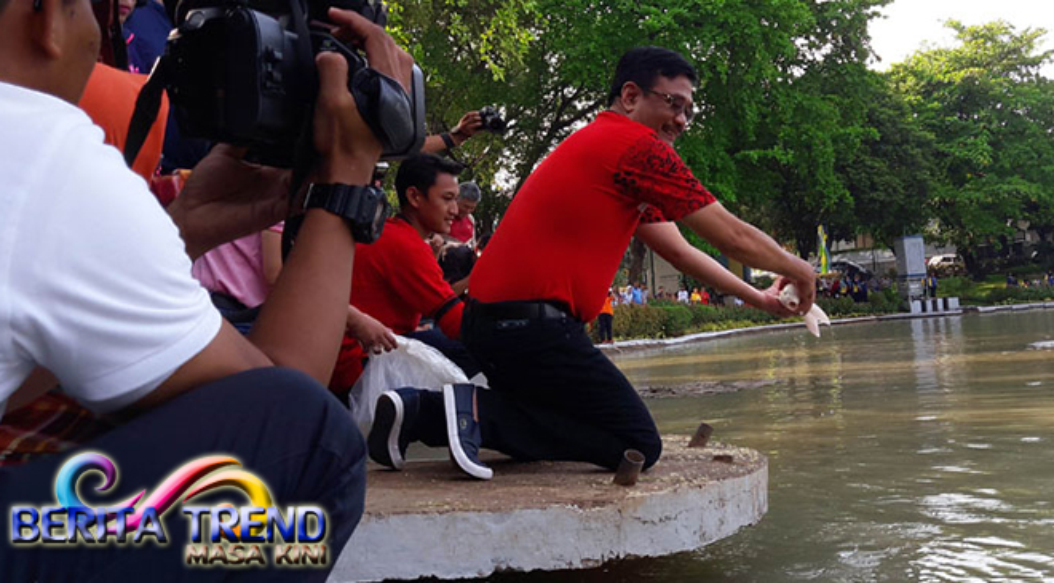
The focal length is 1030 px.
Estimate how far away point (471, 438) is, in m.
3.852
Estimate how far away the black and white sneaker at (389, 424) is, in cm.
409.8
